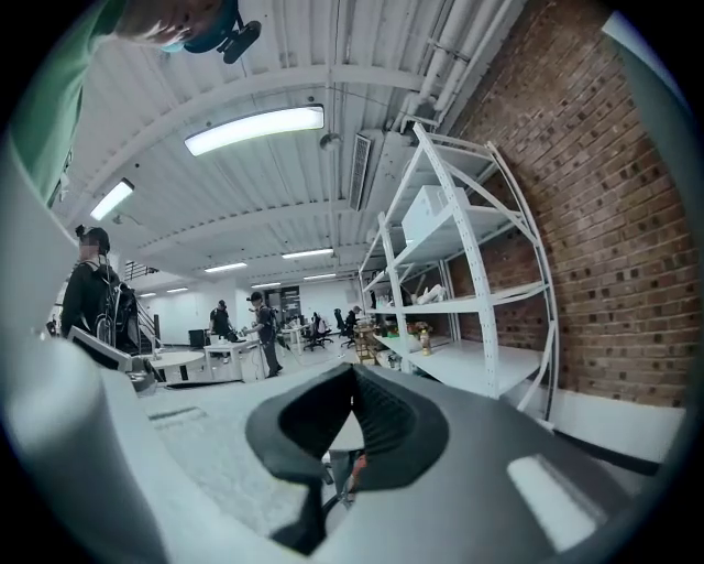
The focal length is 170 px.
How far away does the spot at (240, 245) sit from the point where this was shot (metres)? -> Close to 3.554m.
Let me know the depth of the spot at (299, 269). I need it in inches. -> I'd estimate 201.5in.
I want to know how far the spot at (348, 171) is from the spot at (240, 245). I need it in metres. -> They're about 3.121m apart.
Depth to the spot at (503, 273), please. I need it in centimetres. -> About 95.6cm.
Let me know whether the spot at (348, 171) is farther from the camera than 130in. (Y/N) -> N.
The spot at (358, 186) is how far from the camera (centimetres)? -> About 201.3cm from the camera.
